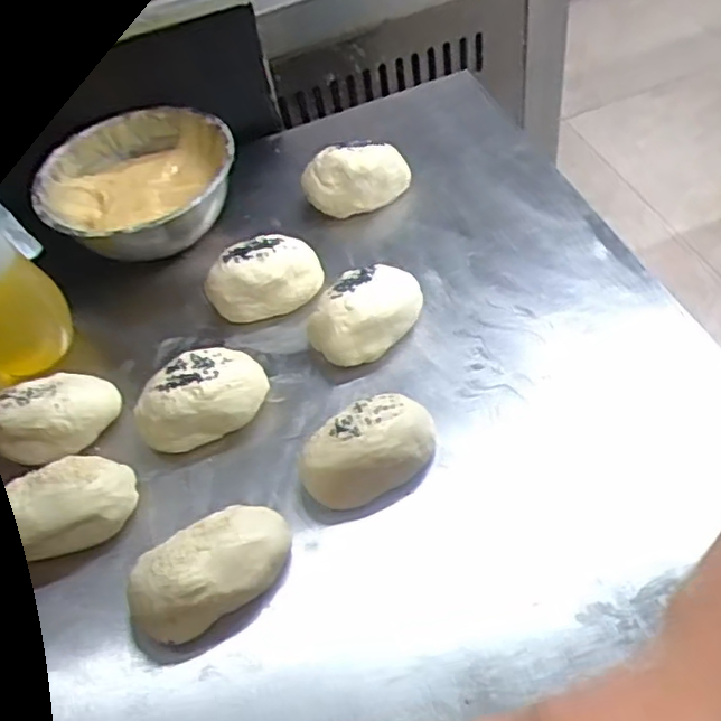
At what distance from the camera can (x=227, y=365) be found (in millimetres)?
512

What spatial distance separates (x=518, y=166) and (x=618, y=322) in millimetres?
167

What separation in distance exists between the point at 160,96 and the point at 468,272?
373 mm

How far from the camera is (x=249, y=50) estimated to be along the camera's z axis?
647 mm

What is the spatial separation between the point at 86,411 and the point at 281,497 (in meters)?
0.154

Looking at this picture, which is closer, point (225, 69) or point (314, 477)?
point (314, 477)

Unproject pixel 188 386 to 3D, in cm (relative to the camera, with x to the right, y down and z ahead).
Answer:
(-11.6, 1.8, 49.5)

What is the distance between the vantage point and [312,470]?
453mm

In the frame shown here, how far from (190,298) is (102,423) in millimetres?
205

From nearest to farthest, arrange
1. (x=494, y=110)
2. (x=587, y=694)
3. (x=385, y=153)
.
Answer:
(x=587, y=694), (x=385, y=153), (x=494, y=110)

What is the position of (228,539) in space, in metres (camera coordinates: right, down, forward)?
(-0.076, 0.104, 0.427)

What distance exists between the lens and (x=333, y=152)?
621 millimetres

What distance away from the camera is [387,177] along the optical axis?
24.30 inches

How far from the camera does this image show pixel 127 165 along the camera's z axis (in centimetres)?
68.9

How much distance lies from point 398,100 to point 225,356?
35.6cm

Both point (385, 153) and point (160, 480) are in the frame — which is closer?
point (160, 480)

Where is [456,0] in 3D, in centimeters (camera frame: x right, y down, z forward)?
(10.3, -38.6, 78.9)

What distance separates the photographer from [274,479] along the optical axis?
1.625 ft

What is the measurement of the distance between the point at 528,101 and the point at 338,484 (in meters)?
0.668

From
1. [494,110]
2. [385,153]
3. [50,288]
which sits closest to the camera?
[50,288]

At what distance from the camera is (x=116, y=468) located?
0.484 metres

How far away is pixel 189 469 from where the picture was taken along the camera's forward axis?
51.0 centimetres
